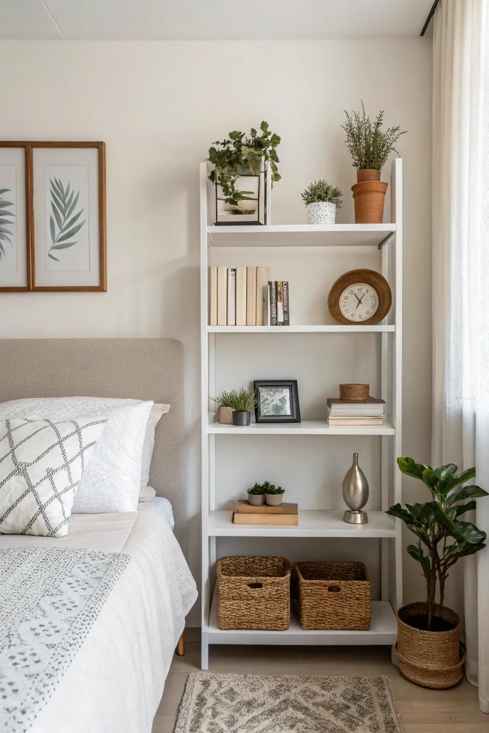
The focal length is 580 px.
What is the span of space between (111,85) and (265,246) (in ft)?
3.21

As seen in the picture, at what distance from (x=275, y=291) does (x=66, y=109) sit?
4.10ft

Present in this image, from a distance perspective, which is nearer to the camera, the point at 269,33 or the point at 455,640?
the point at 455,640

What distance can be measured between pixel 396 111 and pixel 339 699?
233 centimetres

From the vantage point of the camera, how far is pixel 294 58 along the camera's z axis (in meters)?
2.51

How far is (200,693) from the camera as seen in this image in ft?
6.73

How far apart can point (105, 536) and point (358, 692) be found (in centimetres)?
108

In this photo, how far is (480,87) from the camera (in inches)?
76.2

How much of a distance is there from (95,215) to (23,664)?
1.93 m

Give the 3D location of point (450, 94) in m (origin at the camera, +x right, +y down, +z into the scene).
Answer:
(0.78, -1.03, 2.20)

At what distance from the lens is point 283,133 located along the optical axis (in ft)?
8.25

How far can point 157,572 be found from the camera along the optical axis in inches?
69.6

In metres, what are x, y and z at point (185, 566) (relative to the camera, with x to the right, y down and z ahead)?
(-0.22, 0.74, 2.15)

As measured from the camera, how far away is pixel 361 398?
92.0 inches

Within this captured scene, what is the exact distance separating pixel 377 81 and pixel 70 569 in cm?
227

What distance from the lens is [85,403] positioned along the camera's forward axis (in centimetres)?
224

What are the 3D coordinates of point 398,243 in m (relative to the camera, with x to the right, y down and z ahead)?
(0.59, -0.47, 2.21)

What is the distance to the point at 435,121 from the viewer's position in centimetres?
241

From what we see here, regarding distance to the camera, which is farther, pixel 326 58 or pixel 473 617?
pixel 326 58

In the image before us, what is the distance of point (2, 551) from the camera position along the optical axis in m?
1.59

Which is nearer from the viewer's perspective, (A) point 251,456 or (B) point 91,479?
(B) point 91,479
